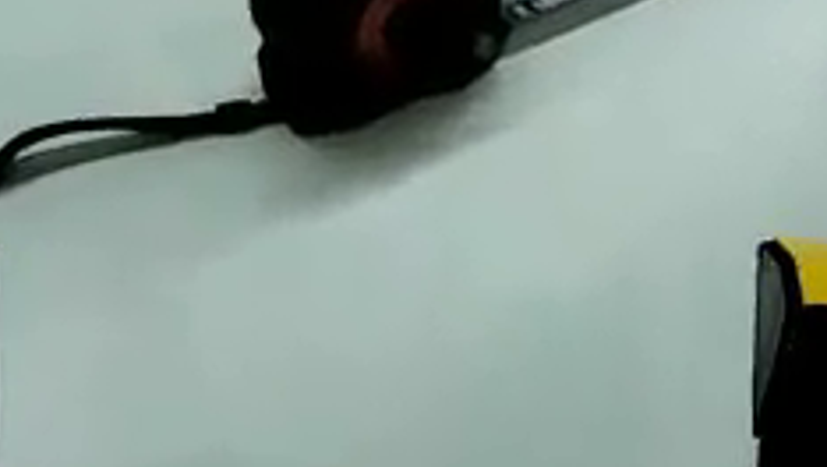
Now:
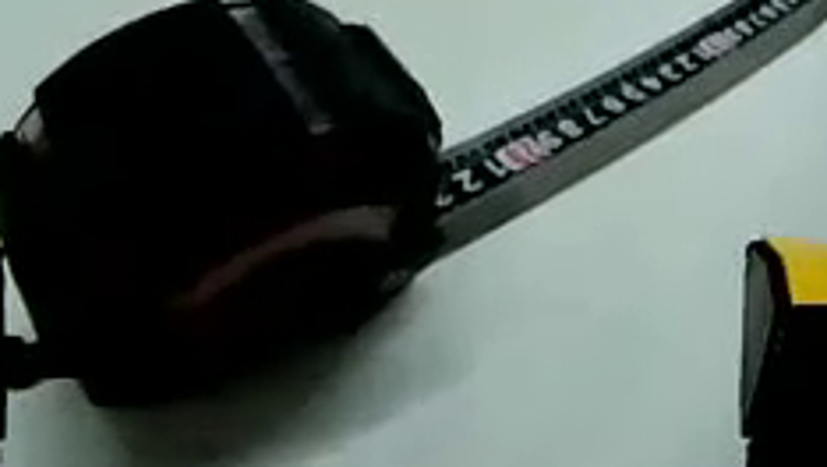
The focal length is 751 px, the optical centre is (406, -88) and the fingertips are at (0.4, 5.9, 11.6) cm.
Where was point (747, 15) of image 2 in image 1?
out of view
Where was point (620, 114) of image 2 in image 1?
out of view
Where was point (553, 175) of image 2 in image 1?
[577, 12]
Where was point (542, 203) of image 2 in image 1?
[572, 31]
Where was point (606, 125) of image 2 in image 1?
out of view
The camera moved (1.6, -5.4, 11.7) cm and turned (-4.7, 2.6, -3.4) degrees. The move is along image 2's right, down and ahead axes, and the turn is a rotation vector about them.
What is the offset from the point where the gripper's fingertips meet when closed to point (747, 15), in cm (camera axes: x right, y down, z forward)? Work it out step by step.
Same point in image 1: out of view, so can't triangulate
Depth ≈ 27.7 cm
Right of the camera ≈ 13.7 cm
Down from the camera ≈ 4.1 cm
Offset = (right, down, depth) − fingertips = (13.7, 4.1, 27.7) − (0.4, 5.9, 11.6) = (13.3, -1.8, 16.1) cm
Between the fingers? no
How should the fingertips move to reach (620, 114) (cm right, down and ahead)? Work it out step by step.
Same point in image 1: out of view, so can't triangulate
Depth ≈ 22.4 cm
Right of the camera ≈ 6.8 cm
Down from the camera ≈ 6.4 cm
Offset = (right, down, depth) − fingertips = (6.8, 6.4, 22.4) − (0.4, 5.9, 11.6) = (6.4, 0.5, 10.8) cm
Between the fingers? no
